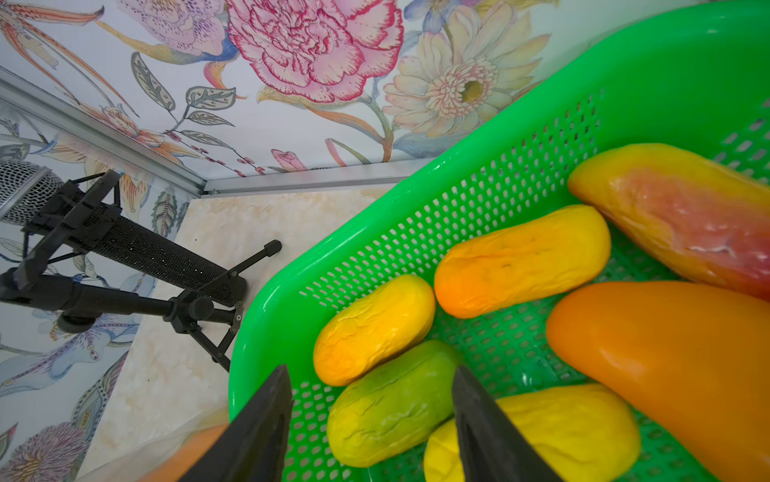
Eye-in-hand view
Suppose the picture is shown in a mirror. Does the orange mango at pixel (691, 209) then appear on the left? Yes
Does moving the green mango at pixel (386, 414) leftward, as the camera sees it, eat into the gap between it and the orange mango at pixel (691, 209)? No
